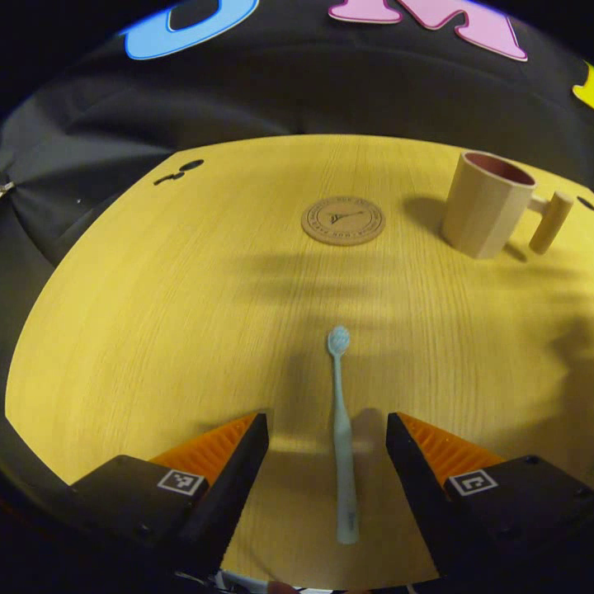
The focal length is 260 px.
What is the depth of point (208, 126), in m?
0.412
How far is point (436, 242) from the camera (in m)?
0.247
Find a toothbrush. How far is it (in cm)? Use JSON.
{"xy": [341, 428], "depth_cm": 14.8}
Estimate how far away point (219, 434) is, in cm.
11.2
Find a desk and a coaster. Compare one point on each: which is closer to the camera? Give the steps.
Desk: at (173, 314), depth ≈ 21.6 cm
Coaster: at (343, 221), depth ≈ 27.1 cm
Depths: 21.6 < 27.1
Closer to the camera: desk
